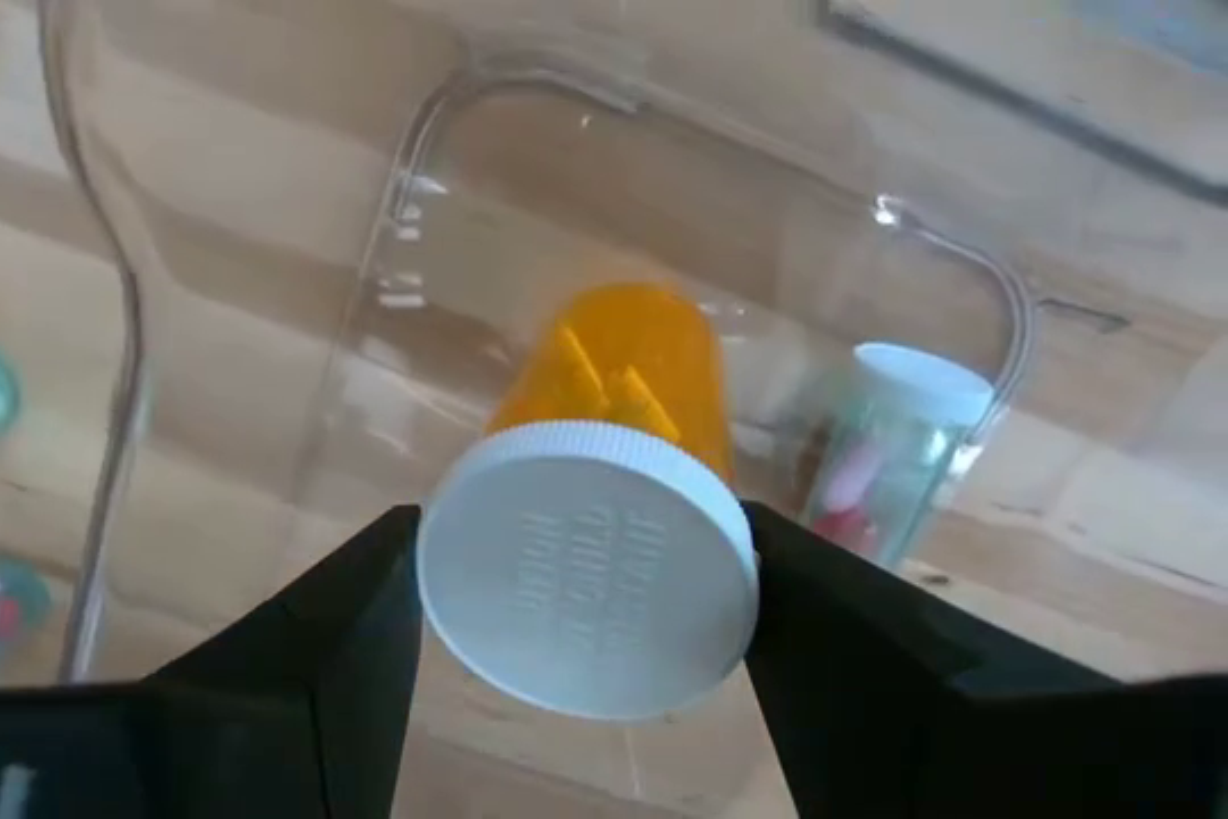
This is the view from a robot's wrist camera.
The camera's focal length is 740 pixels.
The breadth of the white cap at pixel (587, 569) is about 40 mm.
